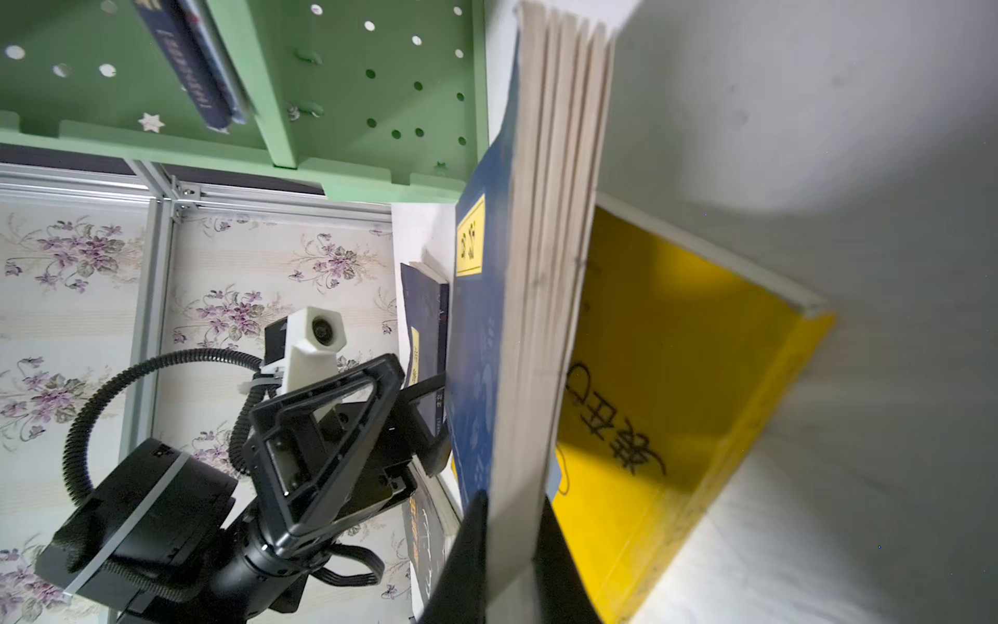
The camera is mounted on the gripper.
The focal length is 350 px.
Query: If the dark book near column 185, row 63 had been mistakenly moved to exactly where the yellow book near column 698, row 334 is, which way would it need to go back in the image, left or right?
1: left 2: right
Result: 1: left
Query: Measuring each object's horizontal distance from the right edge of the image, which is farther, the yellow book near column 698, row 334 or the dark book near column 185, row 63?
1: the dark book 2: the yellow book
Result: 1: the dark book
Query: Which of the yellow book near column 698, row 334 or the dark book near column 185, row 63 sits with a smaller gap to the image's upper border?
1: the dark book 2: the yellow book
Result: 1: the dark book
